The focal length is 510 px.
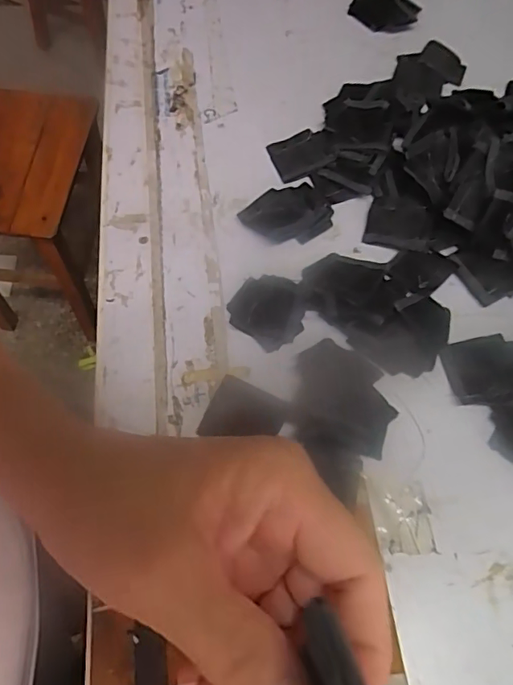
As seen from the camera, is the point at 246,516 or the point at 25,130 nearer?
the point at 246,516

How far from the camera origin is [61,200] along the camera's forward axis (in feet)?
2.637

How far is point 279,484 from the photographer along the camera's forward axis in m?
0.148

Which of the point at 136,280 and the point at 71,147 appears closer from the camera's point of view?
the point at 136,280

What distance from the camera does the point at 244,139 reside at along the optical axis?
1.606 ft

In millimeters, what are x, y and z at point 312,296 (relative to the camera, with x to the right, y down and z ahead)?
(43, -37, 400)

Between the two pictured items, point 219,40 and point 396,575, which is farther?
point 219,40

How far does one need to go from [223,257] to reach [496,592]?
0.305 m

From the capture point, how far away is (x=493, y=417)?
0.391 metres

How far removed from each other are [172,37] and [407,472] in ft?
1.684

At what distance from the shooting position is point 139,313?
1.319 ft

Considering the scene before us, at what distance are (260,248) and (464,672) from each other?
0.320m

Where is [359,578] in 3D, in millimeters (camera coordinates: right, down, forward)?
(28, 64, 145)

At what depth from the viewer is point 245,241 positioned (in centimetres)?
43.4

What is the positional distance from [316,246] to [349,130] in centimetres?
12.5

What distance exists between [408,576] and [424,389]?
129 mm

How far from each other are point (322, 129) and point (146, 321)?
25.8cm

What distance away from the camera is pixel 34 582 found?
1.082 feet

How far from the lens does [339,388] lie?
374 mm

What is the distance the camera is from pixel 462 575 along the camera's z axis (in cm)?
34.6

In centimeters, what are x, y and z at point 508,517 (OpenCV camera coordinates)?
(17.1, 11.7, 36.4)

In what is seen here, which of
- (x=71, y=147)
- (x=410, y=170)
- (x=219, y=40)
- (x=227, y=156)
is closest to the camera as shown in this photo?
(x=410, y=170)

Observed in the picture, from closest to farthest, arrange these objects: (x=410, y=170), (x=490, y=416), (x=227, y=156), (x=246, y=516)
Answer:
(x=246, y=516)
(x=490, y=416)
(x=410, y=170)
(x=227, y=156)
